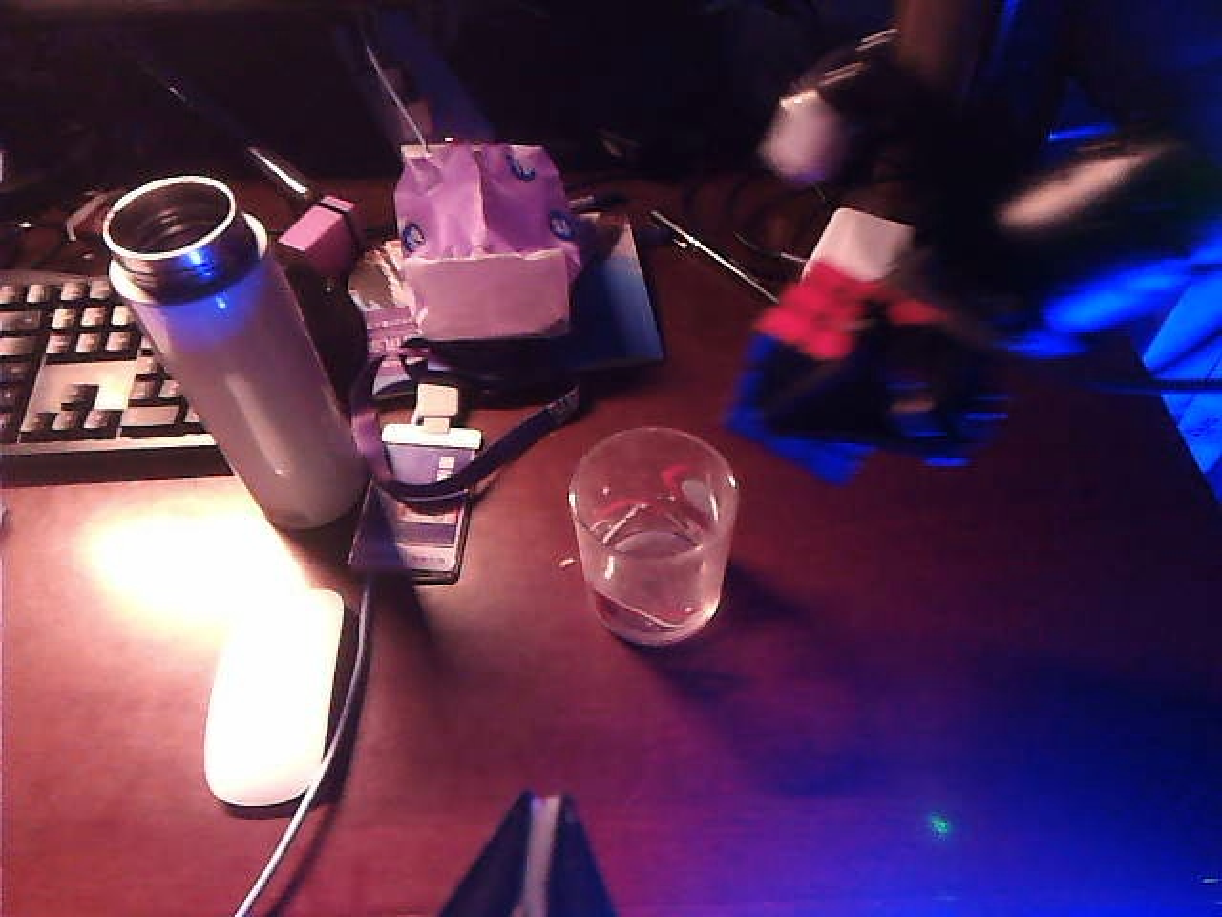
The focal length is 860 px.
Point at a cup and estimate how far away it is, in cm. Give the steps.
Pixel: (652, 491)
Edges: (653, 428), (653, 644)
Apparent span = 644 − 428 = 216 px
Actual span ≈ 11.5 cm
Depth = focal length × actual span ÷ apparent span = 860 × 11.5 ÷ 216 = 45.8 cm
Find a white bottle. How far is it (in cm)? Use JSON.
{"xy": [205, 287], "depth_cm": 37.3}
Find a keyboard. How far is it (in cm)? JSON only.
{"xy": [86, 386], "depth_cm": 54.7}
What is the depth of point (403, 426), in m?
0.549
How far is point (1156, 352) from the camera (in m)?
0.682
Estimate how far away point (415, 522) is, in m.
0.506
